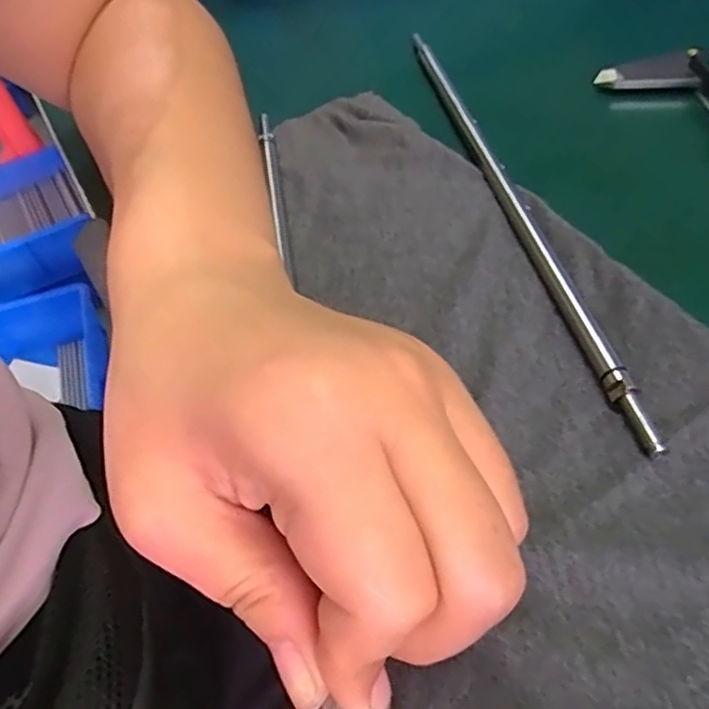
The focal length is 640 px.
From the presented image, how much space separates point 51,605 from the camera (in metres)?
0.27

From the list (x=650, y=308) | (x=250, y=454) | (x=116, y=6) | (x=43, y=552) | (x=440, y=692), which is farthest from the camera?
(x=43, y=552)

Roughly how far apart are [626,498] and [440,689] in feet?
0.22

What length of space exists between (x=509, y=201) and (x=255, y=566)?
0.17 meters

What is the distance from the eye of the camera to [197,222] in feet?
0.58

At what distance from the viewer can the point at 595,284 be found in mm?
209

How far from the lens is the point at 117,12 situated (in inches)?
9.70

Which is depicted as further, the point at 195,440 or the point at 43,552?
the point at 43,552

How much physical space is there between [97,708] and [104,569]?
0.212ft

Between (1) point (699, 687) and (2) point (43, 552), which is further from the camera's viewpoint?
(2) point (43, 552)

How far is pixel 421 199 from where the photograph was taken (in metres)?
0.25

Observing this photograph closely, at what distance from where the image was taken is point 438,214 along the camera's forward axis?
245mm

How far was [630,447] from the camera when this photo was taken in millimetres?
172

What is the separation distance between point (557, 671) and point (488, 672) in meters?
0.01

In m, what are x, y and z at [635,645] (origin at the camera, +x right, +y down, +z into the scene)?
(0.062, 0.064, 0.140)

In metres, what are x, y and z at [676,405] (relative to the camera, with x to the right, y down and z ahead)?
(0.089, 0.014, 0.177)

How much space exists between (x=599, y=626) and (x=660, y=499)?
38 mm

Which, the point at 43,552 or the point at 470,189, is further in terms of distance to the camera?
the point at 43,552

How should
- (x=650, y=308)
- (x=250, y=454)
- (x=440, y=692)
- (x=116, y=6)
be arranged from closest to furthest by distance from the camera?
(x=250, y=454) → (x=440, y=692) → (x=650, y=308) → (x=116, y=6)

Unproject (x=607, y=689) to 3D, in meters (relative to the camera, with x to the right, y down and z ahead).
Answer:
(0.053, 0.071, 0.134)

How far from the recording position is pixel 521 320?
0.681 feet

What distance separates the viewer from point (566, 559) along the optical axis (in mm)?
151

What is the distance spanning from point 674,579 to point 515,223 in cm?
13.5
